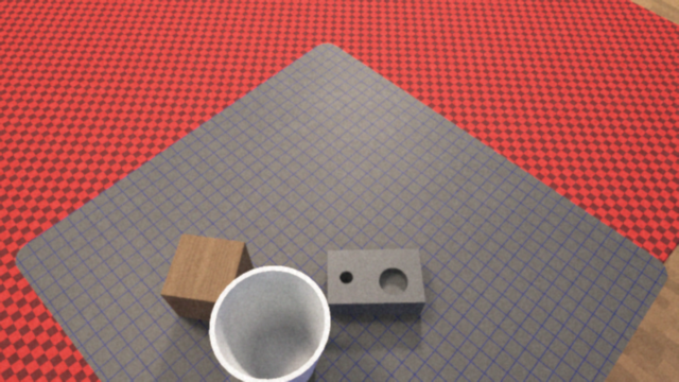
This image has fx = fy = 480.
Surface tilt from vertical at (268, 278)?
7°
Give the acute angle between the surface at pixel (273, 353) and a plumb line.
90°
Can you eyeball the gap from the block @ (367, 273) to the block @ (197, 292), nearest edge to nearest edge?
7 cm
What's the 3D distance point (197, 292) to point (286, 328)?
8 cm
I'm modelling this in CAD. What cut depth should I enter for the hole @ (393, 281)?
1 cm
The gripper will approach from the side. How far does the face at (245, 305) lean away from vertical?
7°
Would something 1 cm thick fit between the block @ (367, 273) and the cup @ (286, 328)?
Yep
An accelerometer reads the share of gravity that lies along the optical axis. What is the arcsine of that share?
57°
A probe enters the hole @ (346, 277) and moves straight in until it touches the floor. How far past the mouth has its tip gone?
2 cm
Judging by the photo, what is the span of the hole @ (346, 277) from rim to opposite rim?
1 cm
